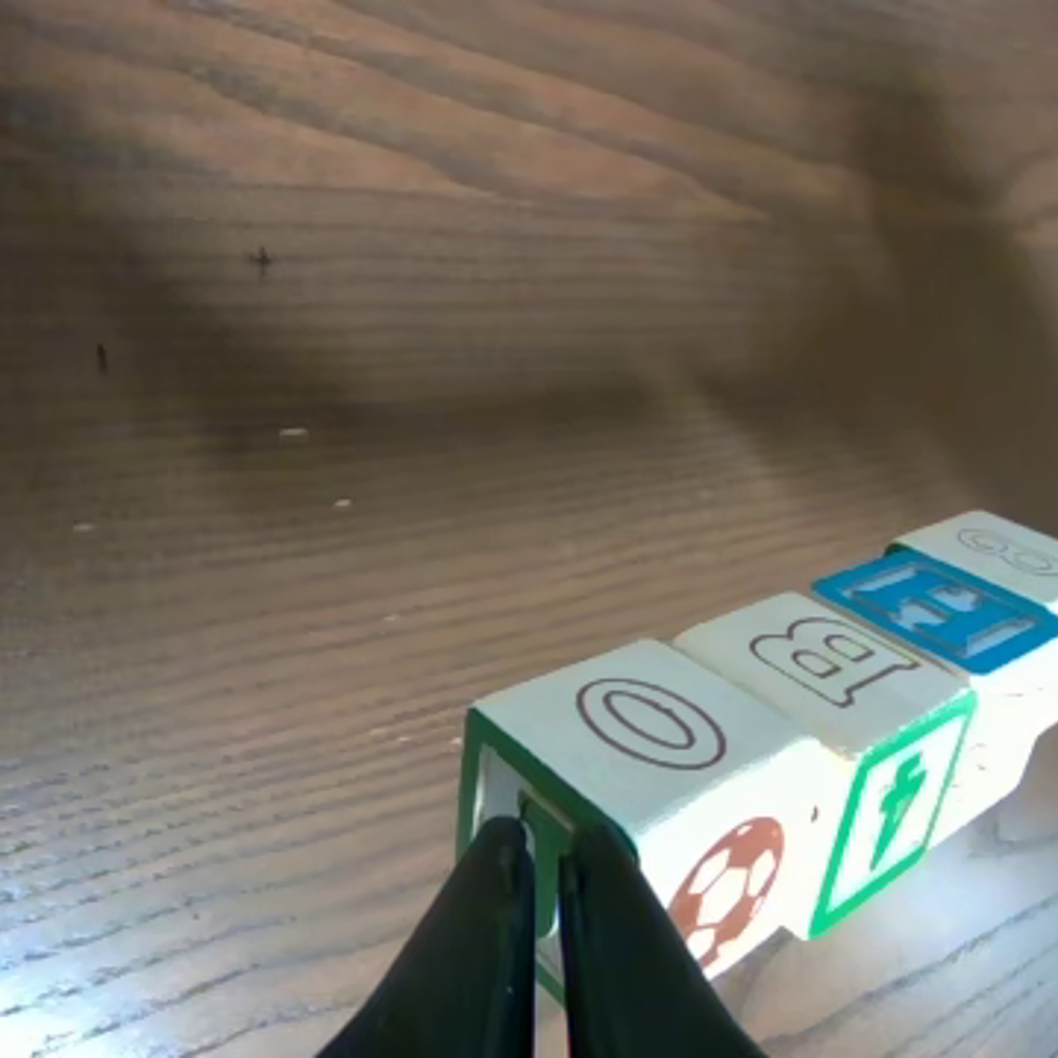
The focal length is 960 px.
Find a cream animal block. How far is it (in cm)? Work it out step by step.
Position in the image: (633, 745)
Opposite edges: (595, 660), (711, 974)
Apparent size = sqrt((711 - 595)**2 + (974 - 660)**2) = 335 px
Actual size ~ 3.7 cm
Distance from the camera = focal length * actual size / apparent size = 960 * 3.7 / 335 = 10.6 cm
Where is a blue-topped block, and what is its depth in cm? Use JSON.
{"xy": [971, 621], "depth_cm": 13.6}
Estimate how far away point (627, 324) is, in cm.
25.2
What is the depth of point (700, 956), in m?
0.104
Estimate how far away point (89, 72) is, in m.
0.177
